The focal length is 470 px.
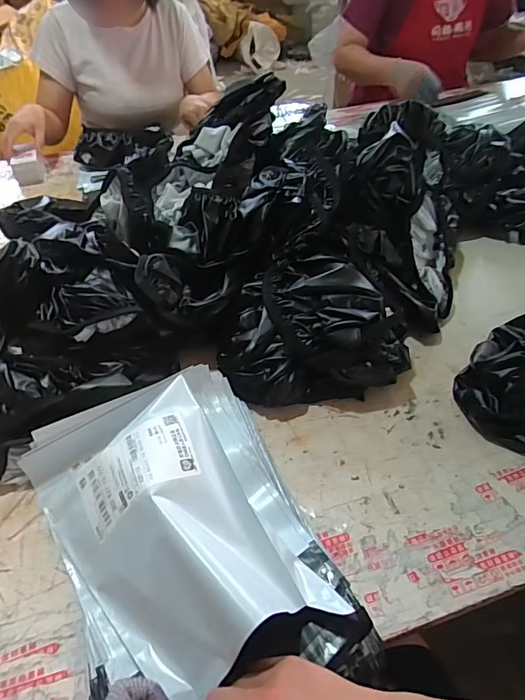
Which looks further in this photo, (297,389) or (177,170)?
(177,170)

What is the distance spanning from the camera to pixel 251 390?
0.58 m

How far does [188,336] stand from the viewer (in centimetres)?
64.3

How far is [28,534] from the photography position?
0.49 meters

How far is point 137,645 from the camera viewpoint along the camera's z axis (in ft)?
1.28

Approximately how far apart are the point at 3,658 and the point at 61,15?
136.3cm

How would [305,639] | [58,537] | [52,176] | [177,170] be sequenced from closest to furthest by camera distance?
[305,639], [58,537], [177,170], [52,176]

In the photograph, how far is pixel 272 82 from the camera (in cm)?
77.6

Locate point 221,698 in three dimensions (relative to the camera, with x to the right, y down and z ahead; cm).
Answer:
(-2.9, 25.0, 33.6)

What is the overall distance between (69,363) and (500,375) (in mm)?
518

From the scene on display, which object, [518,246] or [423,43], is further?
[423,43]

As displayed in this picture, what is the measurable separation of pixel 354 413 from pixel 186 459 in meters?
0.24

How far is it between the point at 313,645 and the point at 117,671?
163 millimetres

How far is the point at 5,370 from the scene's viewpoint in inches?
21.04

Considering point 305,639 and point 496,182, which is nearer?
point 305,639

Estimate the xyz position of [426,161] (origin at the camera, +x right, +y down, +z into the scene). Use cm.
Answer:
(27.1, -31.0, 77.3)

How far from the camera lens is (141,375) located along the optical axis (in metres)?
0.57

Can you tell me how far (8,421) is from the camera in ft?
1.72

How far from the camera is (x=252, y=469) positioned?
1.656 feet

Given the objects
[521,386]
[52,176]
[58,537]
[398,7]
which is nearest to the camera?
[58,537]

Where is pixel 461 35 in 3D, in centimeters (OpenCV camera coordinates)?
(57.1, -90.1, 134.5)

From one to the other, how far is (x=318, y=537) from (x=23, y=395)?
1.173ft

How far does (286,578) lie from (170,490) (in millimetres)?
125
